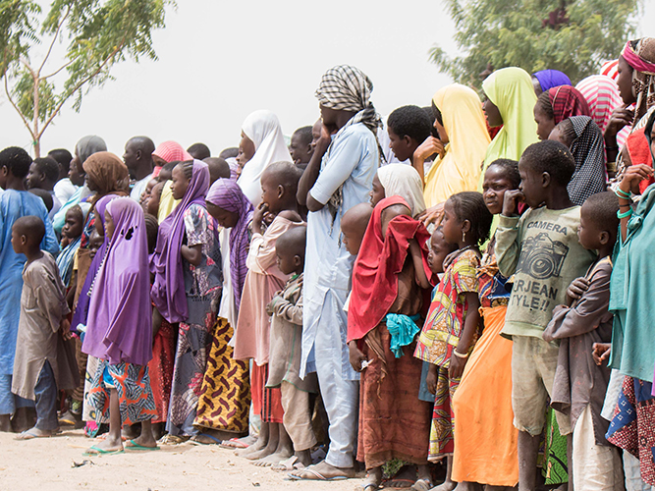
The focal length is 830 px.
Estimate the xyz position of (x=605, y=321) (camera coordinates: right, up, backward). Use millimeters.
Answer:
(1334, -366, -4022)

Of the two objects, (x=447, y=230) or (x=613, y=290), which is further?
(x=447, y=230)

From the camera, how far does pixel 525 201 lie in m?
4.40

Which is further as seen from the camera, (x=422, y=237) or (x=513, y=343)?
(x=422, y=237)

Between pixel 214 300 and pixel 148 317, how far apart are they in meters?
0.57

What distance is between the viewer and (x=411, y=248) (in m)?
5.29

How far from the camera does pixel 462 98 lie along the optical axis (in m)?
5.69

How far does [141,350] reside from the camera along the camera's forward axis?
6.72 m

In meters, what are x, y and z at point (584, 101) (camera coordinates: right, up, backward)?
(1.59, 0.89, -5.16)

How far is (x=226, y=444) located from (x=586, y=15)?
20.1 m

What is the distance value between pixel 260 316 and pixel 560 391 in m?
2.89

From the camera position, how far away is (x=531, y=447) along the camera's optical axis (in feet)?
14.2

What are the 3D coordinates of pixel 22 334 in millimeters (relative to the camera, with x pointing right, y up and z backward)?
(-2773, -807, -7415)

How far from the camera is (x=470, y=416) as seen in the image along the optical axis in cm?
459

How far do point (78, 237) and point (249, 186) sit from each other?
6.90ft

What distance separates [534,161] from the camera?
4243mm

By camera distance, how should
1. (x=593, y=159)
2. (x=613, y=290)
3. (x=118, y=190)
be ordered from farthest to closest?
(x=118, y=190), (x=593, y=159), (x=613, y=290)

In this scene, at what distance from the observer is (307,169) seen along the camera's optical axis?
233 inches

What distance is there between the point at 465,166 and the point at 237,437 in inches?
120

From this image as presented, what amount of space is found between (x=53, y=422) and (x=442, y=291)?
426cm

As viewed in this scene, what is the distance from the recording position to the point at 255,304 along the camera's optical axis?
6.47 meters

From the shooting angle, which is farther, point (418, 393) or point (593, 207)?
point (418, 393)

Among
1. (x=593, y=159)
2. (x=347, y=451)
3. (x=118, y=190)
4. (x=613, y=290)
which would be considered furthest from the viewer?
(x=118, y=190)
